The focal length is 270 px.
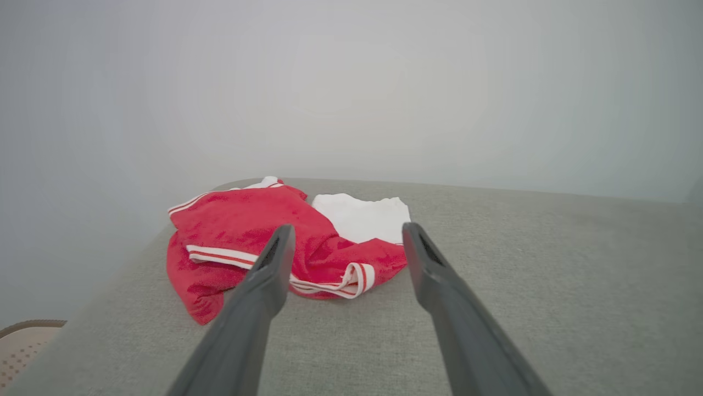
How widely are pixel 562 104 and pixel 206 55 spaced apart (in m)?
0.70

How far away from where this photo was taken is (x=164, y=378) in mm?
204

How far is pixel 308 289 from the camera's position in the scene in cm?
24.5

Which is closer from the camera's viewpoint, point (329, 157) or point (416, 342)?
point (416, 342)

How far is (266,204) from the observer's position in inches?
11.94

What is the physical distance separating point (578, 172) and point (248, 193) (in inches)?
26.58

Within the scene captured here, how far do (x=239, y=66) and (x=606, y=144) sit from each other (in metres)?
0.77

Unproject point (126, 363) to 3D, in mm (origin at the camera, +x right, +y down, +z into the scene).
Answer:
(-181, 141, 215)

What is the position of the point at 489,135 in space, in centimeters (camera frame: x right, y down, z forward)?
(29.0, -11.7, 55.9)

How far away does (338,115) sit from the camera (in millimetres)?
567

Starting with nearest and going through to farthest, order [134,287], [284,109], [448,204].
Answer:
[134,287] < [448,204] < [284,109]

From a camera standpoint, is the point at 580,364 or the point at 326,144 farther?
the point at 326,144

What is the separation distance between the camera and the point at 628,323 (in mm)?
222

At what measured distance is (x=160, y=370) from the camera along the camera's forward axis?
20.9 cm

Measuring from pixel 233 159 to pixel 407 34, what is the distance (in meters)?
0.46

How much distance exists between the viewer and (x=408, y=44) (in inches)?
18.85

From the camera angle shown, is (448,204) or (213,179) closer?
(448,204)

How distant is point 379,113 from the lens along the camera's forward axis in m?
0.56

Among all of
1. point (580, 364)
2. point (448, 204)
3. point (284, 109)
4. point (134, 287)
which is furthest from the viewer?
point (284, 109)

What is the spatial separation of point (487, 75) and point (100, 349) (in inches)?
25.57

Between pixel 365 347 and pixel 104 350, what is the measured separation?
22.5 centimetres

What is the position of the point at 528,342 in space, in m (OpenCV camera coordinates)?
(0.144, 0.121, 0.213)

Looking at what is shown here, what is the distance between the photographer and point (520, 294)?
0.823 ft
